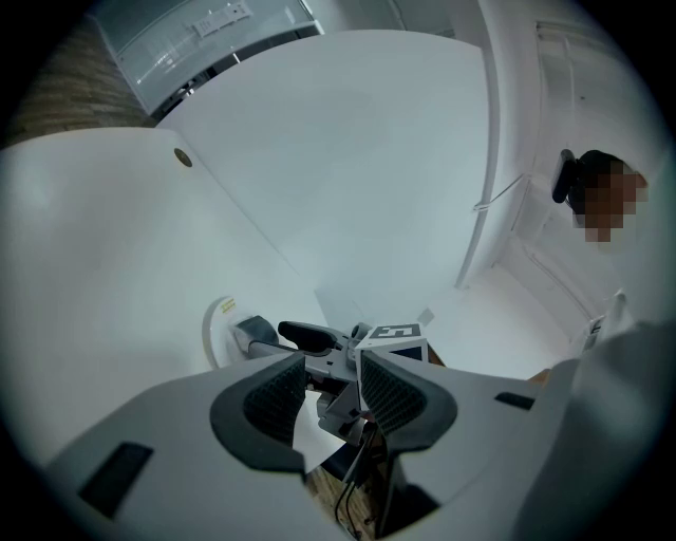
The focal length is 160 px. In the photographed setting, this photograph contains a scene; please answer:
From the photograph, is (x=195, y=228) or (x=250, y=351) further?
(x=195, y=228)

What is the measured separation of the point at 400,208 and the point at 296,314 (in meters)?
0.66

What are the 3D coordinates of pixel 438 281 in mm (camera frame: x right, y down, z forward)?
(1066, 110, 1516)

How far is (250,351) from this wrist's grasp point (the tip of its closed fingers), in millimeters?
128

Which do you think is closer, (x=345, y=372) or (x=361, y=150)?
(x=345, y=372)

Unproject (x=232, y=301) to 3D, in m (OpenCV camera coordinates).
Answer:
(-0.183, 0.053, 0.248)

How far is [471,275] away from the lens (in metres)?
1.71

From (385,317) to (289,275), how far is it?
3.848ft

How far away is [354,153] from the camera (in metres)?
0.48

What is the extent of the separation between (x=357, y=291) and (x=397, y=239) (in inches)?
15.80

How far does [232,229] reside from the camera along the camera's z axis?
0.37 meters

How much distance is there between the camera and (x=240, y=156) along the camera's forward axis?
0.37 m

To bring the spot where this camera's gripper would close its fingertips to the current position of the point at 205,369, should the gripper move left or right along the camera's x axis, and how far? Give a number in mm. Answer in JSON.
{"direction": "left", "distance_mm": 157}

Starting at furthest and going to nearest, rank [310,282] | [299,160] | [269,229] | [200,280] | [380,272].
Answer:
[380,272]
[310,282]
[269,229]
[299,160]
[200,280]

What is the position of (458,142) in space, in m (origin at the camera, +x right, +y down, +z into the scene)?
(0.622, -0.663, 0.563)

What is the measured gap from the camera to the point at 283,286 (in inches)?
19.63

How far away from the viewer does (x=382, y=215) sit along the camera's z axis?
70.3 centimetres

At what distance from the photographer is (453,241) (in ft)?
3.67

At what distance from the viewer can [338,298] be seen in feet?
3.21

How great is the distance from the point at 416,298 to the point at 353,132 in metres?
1.53

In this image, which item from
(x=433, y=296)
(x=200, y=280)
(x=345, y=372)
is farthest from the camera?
(x=433, y=296)

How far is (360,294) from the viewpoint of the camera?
3.430 ft

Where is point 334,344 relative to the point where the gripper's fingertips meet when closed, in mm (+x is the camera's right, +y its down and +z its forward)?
(-13, 56, 113)

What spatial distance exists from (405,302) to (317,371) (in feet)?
4.91

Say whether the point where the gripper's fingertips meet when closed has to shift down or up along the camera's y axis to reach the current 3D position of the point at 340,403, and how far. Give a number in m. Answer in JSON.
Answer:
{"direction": "down", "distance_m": 0.082}

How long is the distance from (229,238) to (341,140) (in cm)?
46.1

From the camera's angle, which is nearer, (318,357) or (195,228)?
(318,357)
